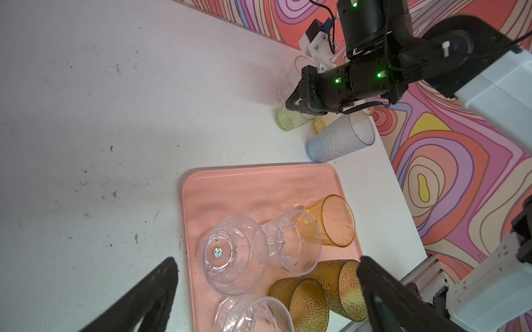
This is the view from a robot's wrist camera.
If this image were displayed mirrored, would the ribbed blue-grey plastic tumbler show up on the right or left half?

Left.

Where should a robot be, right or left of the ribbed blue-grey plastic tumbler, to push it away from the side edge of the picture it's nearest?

Right.

